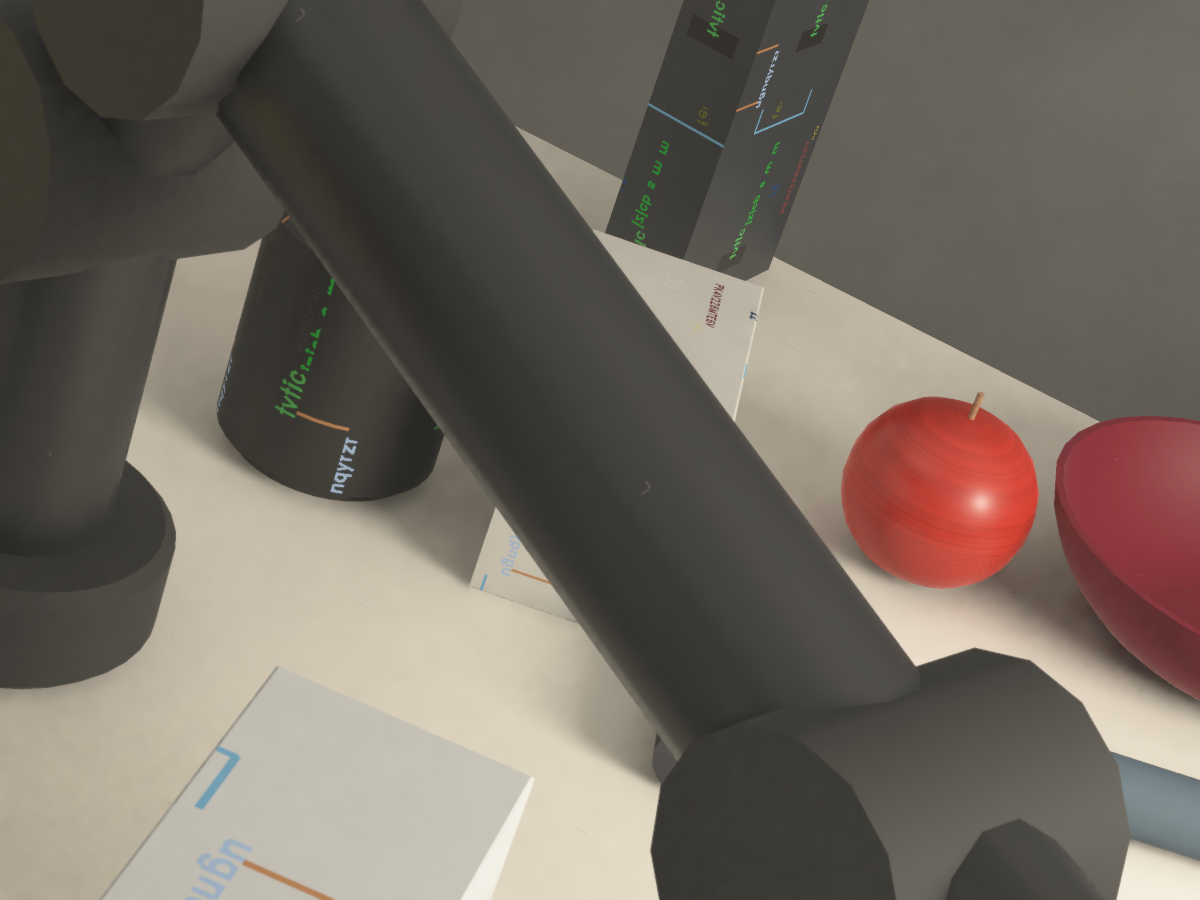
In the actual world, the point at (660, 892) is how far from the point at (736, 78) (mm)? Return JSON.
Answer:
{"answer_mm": 485}
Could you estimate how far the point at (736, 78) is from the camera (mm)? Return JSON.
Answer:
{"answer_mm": 1106}
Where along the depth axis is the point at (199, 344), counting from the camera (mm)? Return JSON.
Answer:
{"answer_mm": 1043}
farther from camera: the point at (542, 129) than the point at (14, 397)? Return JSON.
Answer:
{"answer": true}
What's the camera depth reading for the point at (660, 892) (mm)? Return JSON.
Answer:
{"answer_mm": 686}
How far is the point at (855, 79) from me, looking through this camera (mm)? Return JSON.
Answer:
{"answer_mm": 1386}
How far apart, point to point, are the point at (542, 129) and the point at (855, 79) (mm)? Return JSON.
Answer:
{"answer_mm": 171}
